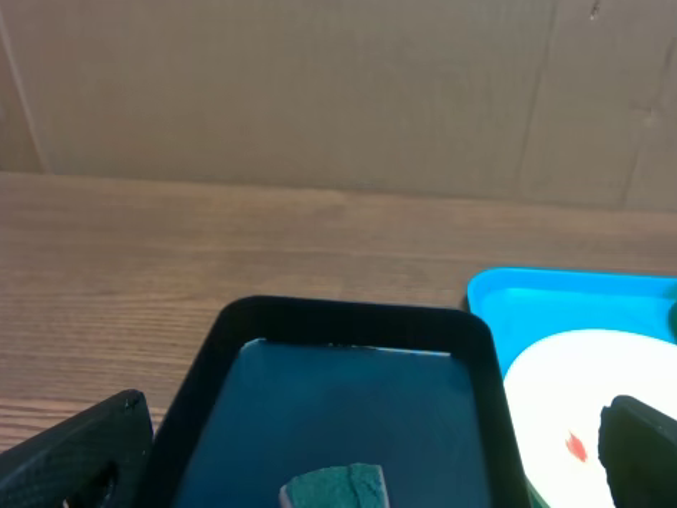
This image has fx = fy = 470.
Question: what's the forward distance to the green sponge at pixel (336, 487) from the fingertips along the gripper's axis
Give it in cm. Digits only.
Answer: 8.0

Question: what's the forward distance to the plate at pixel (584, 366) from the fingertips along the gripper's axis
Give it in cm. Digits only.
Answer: 18.7

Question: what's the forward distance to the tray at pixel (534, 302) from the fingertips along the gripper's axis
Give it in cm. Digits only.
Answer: 28.2

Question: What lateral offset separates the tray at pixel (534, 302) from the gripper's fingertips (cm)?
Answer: right 14.0

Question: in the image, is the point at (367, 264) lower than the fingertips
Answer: no

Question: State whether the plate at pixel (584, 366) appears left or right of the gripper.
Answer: right

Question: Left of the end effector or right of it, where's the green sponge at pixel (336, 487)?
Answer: left

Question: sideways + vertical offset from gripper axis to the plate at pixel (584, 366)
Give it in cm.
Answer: right 14.6 and down 14.5

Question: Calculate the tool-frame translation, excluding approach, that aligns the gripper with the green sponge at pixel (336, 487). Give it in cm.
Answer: left 1.9 and down 12.8

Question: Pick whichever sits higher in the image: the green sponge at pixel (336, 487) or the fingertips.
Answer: the fingertips

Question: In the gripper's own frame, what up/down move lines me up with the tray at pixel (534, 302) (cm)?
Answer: down 15.1

